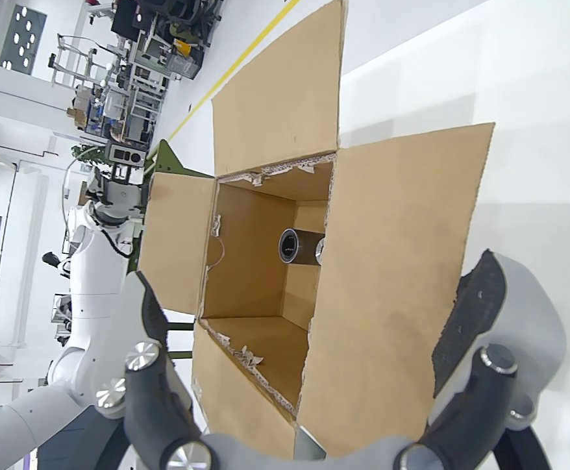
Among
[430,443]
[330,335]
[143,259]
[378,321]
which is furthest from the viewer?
[143,259]

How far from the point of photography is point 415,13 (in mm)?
1300

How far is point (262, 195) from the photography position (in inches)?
21.55

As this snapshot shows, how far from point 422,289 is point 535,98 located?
0.25 meters

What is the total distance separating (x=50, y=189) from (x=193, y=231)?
678.7cm

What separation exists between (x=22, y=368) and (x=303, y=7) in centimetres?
663.9

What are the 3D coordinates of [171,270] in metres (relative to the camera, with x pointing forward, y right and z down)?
(0.538, -0.195, 0.061)

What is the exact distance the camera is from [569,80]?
24.0 cm

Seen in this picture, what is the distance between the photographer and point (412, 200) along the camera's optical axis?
178 millimetres

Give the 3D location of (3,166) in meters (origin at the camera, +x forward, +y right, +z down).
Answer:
(5.679, -4.936, -1.192)

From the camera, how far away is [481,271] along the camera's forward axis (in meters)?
0.09

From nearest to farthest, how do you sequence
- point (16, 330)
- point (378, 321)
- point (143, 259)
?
1. point (378, 321)
2. point (143, 259)
3. point (16, 330)

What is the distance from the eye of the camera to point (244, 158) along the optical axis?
0.40m

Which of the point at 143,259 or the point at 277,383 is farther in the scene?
the point at 143,259

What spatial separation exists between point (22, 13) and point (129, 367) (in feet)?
27.09

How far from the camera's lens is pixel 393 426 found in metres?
0.16

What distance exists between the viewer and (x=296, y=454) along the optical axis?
0.24 meters

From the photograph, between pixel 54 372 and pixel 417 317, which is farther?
pixel 54 372

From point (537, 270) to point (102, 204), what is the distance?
2.069 feet

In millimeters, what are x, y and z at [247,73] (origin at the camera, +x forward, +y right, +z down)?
(373, -46, -186)

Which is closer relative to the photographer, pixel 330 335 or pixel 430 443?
pixel 430 443

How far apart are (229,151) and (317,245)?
0.586 ft

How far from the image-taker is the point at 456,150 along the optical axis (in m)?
0.16
